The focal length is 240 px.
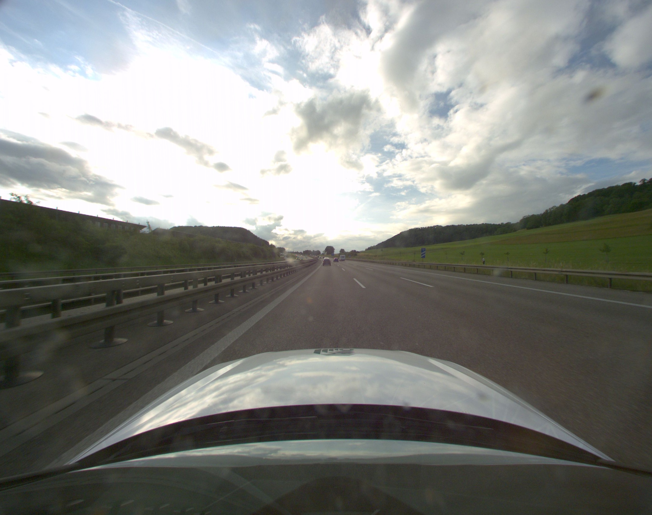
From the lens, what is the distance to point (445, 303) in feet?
26.9

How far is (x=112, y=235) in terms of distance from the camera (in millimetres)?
34981

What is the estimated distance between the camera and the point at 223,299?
9.21m

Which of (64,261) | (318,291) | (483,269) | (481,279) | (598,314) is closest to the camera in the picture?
(598,314)

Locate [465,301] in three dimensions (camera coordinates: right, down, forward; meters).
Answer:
(4.74, 1.55, 8.53)

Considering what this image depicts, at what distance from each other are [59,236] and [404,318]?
35.3m

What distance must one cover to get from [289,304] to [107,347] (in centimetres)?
495

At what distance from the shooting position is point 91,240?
94.2 ft

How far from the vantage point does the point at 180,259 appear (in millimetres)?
44237

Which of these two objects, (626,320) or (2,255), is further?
(2,255)

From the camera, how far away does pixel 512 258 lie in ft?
212

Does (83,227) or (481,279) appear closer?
(481,279)

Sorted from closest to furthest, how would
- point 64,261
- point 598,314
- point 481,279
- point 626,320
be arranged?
1. point 626,320
2. point 598,314
3. point 481,279
4. point 64,261

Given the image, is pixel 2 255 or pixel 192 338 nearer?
pixel 192 338

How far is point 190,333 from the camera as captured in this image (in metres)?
5.21

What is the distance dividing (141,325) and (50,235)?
3229cm

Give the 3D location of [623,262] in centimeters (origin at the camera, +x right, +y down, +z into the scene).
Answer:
(4145, 86, 3453)

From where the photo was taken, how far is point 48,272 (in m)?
19.2

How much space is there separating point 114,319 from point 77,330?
1.96 feet

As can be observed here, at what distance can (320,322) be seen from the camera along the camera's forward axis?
6.01 m

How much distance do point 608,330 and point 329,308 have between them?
633 centimetres

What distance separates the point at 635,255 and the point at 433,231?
35.4 metres

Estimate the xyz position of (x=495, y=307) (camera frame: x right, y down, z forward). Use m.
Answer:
(5.00, 1.53, 7.40)
